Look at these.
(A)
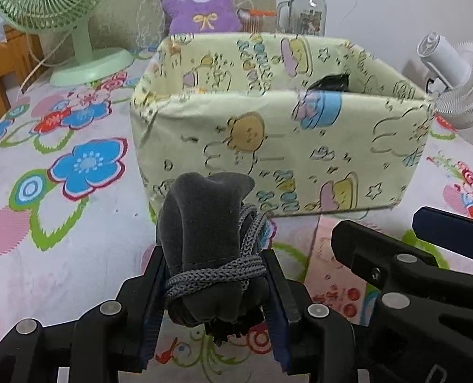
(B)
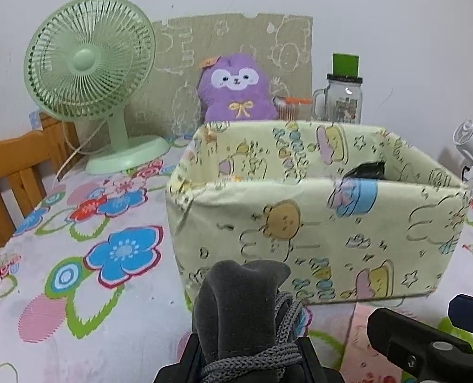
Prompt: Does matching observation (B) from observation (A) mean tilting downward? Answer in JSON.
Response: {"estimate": "no"}

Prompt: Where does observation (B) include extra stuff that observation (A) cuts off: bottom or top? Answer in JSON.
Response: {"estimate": "top"}

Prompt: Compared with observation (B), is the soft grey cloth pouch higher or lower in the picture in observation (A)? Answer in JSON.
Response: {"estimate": "higher"}

